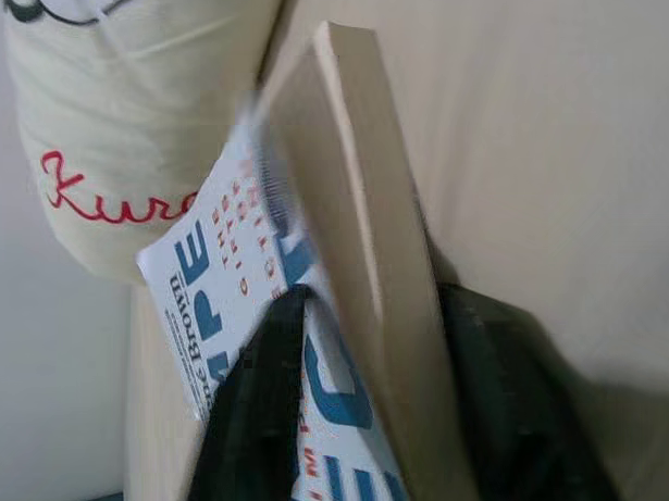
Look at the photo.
what depth is pixel (x=29, y=139) at
Answer in cm.
About 23.7 cm
What's the camera's distance to the book at (x=237, y=271)? Answer in cm.
About 16.2 cm
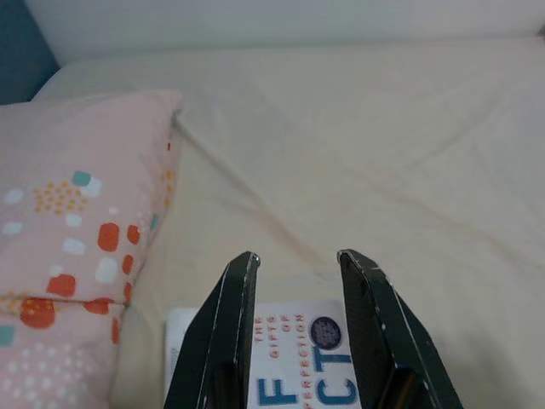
what depth is the book at (x=298, y=358) at
Answer in cm.
About 37.4 cm
What's the camera's distance to pixel (x=41, y=63)? Answer in cm.
About 84.7 cm
